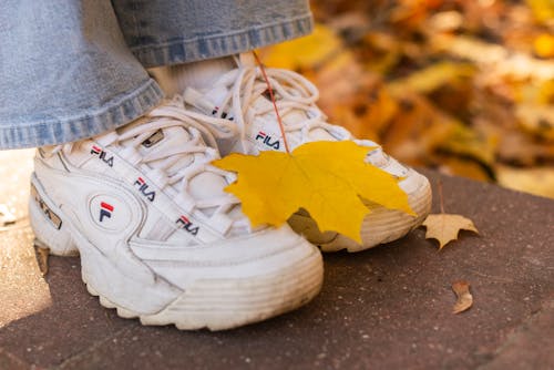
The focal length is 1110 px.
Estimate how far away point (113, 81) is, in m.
0.866
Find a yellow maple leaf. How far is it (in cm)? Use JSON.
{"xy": [313, 185], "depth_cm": 87.1}
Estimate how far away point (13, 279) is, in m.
0.933
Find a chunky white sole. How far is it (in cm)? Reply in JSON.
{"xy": [171, 298], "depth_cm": 82.8}
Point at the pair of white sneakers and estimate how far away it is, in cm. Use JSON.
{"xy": [190, 212], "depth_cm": 84.6}
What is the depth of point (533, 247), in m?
0.962
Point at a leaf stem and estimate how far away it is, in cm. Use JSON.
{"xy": [273, 101], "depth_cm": 95.8}
